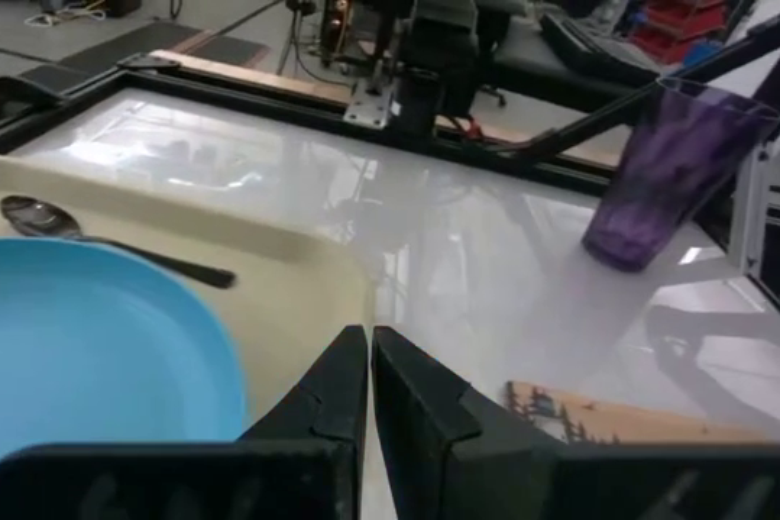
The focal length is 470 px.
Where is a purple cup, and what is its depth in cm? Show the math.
Pixel: (704, 126)
Endpoints: (631, 271), (723, 91)
Span in pixels = √((723 - 631)² + (271 - 91)²) = 202 px
Real span ≈ 16.9 cm
Distance = focal length · real span / span in pixels = 470 · 16.9 / 202 = 39.3 cm
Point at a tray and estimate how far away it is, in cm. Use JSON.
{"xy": [298, 297], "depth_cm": 33.5}
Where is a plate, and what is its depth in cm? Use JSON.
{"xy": [41, 341], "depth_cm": 26.6}
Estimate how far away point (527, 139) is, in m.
0.624
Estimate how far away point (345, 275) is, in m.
0.347
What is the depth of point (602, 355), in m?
0.350
